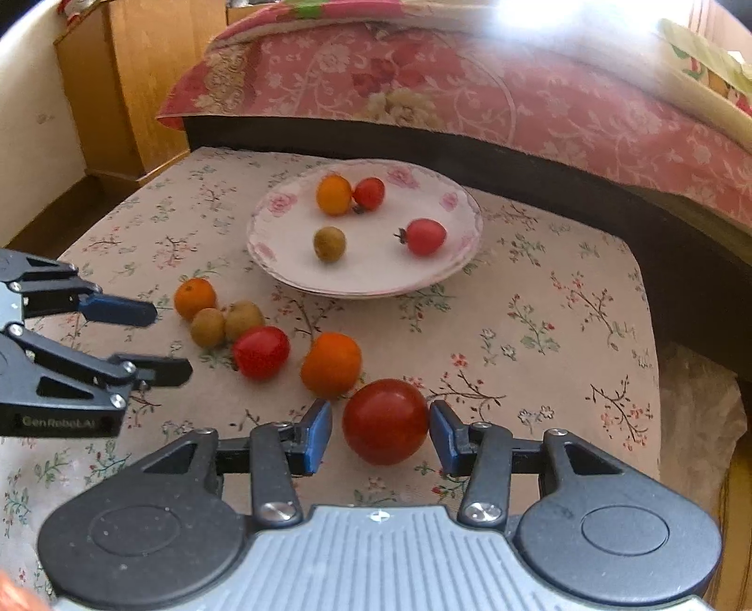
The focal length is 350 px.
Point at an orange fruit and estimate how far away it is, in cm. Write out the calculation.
Location: (330, 370)
Edge pixels: (308, 353), (357, 380)
Size in pixels = sqrt((357 - 308)**2 + (380 - 353)**2) = 56 px
Real size ~ 3.0 cm
Depth = focal length * real size / size in pixels = 350 * 3.0 / 56 = 18.8 cm
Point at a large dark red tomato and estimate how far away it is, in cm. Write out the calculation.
Location: (385, 419)
Edge pixels: (356, 452), (417, 390)
Size in pixels = sqrt((417 - 356)**2 + (452 - 390)**2) = 87 px
Real size ~ 3.6 cm
Depth = focal length * real size / size in pixels = 350 * 3.6 / 87 = 14.5 cm
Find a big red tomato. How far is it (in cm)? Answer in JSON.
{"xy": [262, 348], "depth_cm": 19.2}
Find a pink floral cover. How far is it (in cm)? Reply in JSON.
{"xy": [361, 66], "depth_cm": 29.8}
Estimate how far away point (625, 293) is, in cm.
24.6
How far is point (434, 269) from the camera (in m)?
0.24
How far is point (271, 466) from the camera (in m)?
0.07
